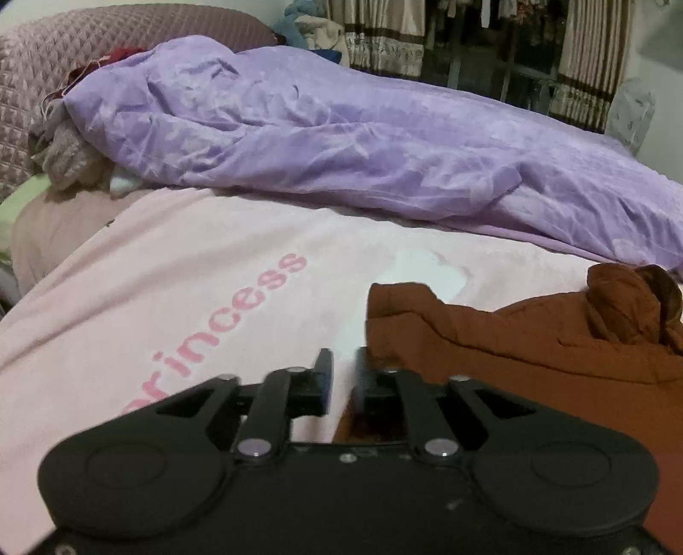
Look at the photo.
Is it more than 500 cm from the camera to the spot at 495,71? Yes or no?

no

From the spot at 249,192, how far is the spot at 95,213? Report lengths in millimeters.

273 mm

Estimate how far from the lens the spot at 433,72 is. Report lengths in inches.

101 in

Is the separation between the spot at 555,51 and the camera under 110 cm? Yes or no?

no

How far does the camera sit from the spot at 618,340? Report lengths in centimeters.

19 cm

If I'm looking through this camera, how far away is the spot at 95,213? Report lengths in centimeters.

38 cm

